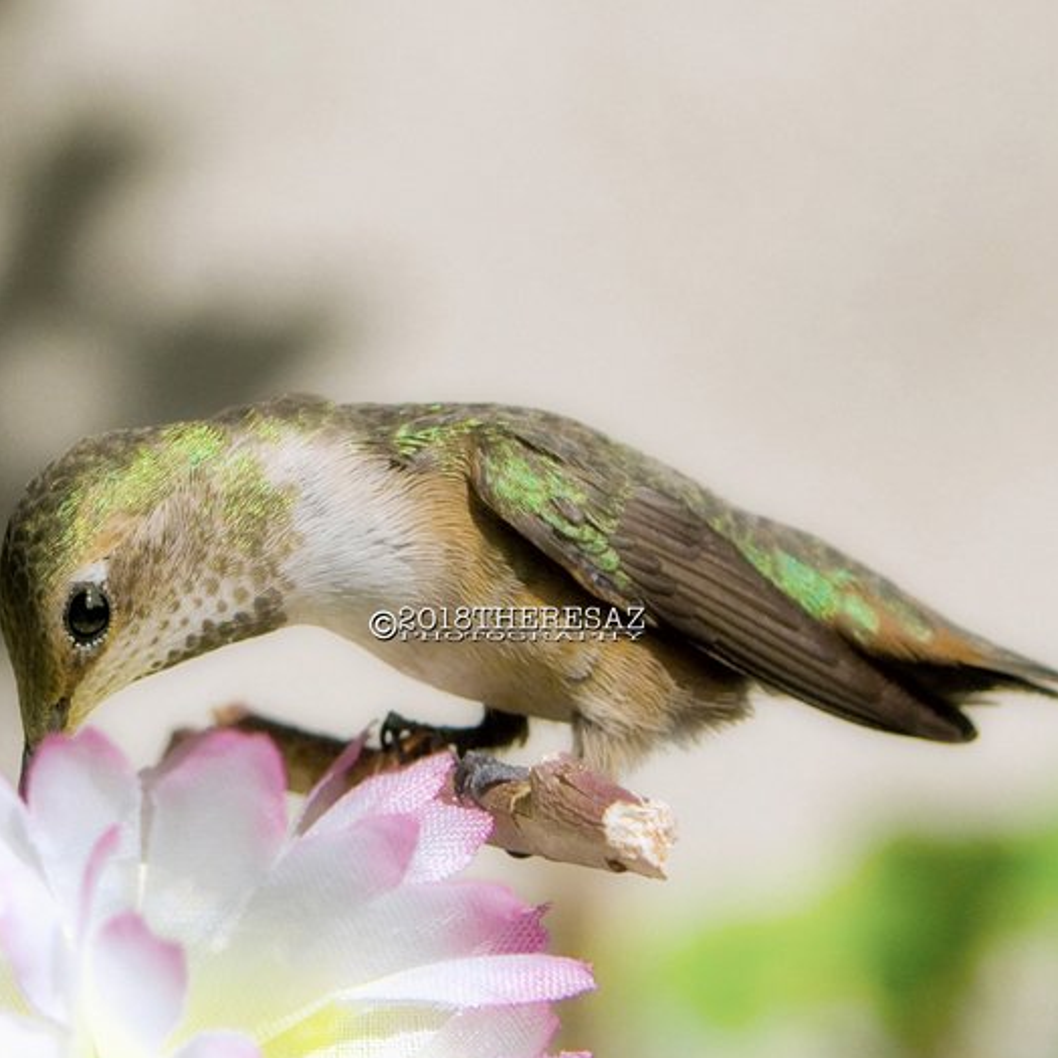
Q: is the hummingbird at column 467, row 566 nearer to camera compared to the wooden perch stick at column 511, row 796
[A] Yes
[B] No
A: [B]
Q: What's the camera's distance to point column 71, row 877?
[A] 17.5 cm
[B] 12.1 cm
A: [B]
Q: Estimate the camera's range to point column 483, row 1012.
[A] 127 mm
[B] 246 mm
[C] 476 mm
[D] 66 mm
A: [A]
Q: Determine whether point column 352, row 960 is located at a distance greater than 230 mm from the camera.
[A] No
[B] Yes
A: [A]
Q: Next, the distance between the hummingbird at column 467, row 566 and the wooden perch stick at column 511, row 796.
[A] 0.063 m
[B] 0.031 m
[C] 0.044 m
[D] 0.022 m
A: [C]
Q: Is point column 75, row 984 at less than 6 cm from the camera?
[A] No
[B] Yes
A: [A]
